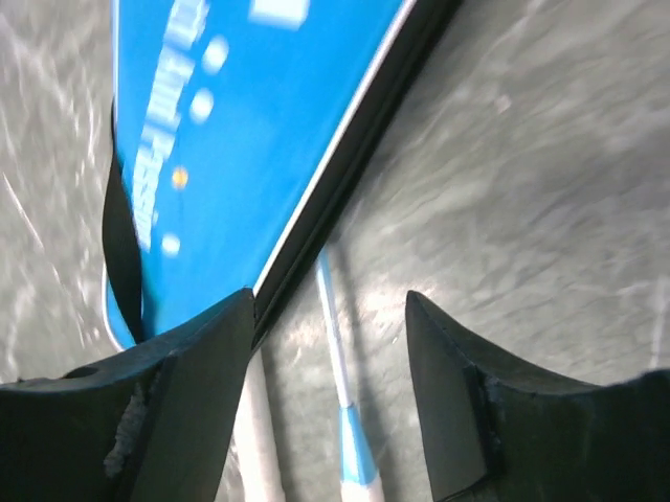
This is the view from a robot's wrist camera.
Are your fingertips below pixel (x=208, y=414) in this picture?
No.
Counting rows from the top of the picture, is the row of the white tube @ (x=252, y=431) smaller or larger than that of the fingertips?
Larger.
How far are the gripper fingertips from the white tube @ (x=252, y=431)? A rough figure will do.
About 18 cm.
